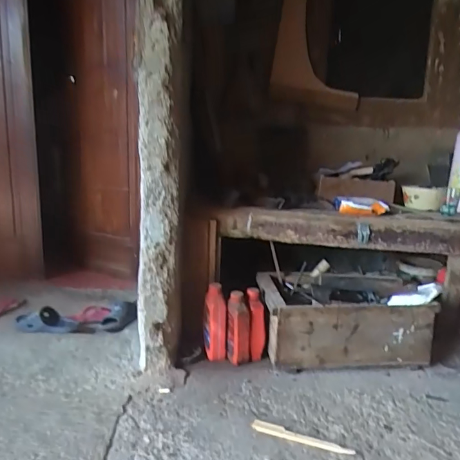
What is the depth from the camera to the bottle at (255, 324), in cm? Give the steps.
Edge pixels: (254, 287), (259, 361)
Actual span parallel to the image plane ≈ 24.0 cm
Span in the image = √((259 - 254)² + (361 - 287)²) = 74 px
Focal length ≈ 430 px
Depth = focal length · actual span / span in the image = 430 · 24.0 / 74 = 139.5 cm
